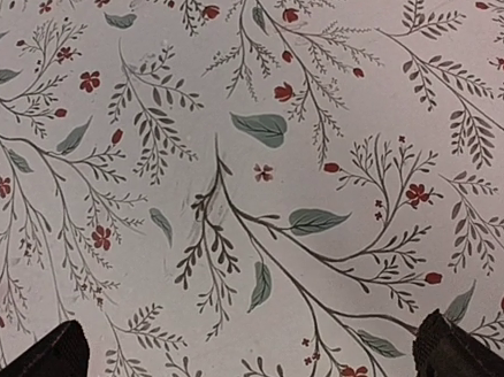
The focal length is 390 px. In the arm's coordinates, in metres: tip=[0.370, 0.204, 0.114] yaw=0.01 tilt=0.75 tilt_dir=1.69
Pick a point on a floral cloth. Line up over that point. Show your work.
Floral cloth: pixel (241, 121)
Where the gripper would land: (272, 304)
Gap right in the image ≈ -0.014 m
Gap up in the image ≈ 0.103 m
Image right, in the arm's axes = (cos(yaw), sin(yaw)) = (cos(0.01), sin(0.01)) = (1.000, 0.010)
Image up, in the arm's axes = (-sin(yaw), cos(yaw)) = (-0.010, 1.000)
Move = gap right × image right + gap up × image up = -0.014 × (1.000, 0.010) + 0.103 × (-0.010, 1.000) = (-0.015, 0.103) m
Target = tip + move = (0.370, 0.204) + (-0.015, 0.103) = (0.355, 0.307) m
Length of the move = √((-0.015)² + 0.103²) = 0.104 m
Already lined up (within 0.02 m)? 0.104 ≥ 0.02, so no
